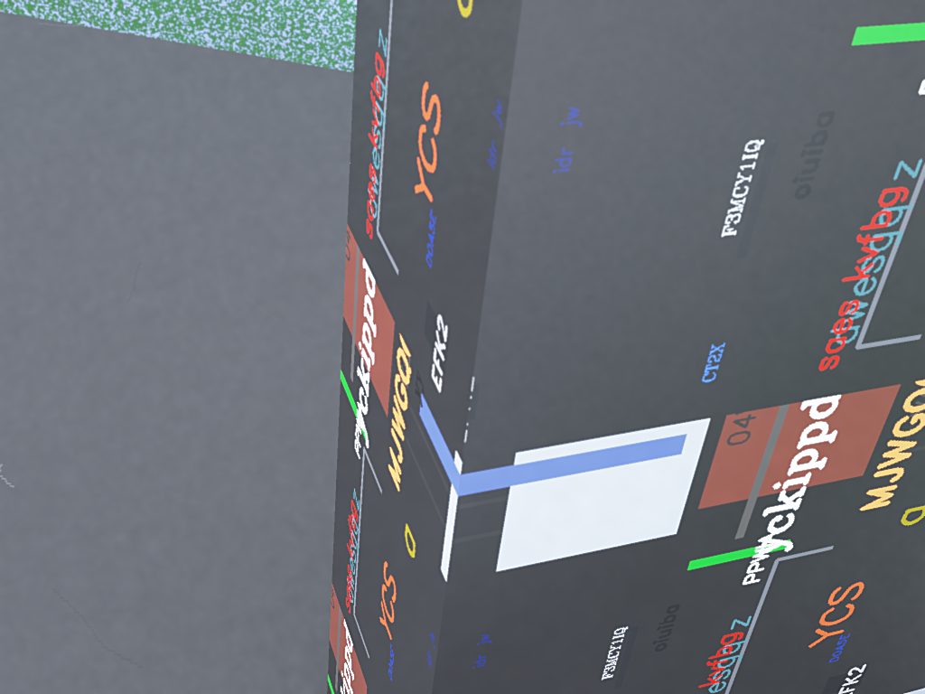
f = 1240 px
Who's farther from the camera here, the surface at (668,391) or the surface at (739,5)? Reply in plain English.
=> Of the surface at (668,391) and the surface at (739,5), the more distant from the viewpoint is the surface at (668,391).
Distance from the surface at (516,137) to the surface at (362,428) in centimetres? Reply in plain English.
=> The Euclidean distance from the surface at (362,428) to the surface at (516,137) measures 9.8 cm.
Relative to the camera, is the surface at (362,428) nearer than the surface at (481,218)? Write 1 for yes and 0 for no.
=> 0
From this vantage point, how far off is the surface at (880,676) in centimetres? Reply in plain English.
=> Seen from the camera, the surface at (880,676) lies at a depth of 26.1 cm.
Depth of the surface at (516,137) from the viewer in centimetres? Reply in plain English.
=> The surface at (516,137) is at a depth of 14.3 cm.
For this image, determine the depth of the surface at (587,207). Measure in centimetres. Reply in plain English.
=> From the look of it, the surface at (587,207) is 15.3 cm from the camera.
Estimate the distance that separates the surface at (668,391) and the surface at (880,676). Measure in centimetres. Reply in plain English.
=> The surface at (880,676) lies at a distance from the surface at (668,391) of about 11.7 cm.
